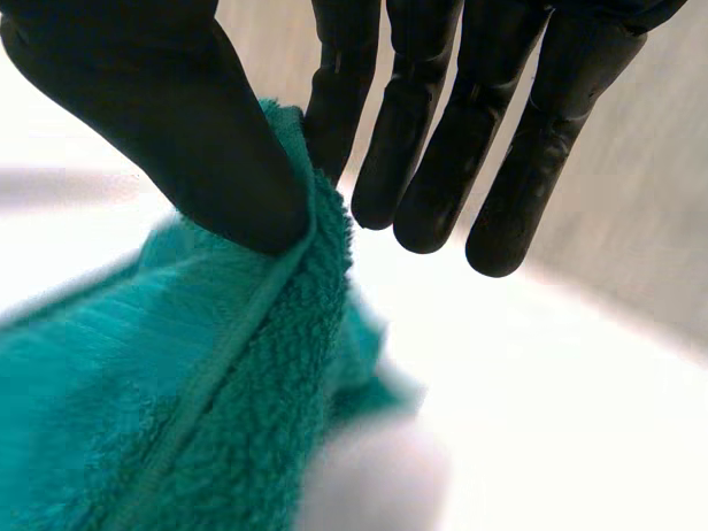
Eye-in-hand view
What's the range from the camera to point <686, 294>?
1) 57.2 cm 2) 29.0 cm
1
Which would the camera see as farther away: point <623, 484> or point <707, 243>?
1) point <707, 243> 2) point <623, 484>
1
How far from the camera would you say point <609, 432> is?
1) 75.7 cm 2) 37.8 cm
2
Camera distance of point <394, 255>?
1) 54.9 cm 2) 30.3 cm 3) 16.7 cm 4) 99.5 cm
1
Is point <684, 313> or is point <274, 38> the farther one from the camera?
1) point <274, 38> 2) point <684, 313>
1
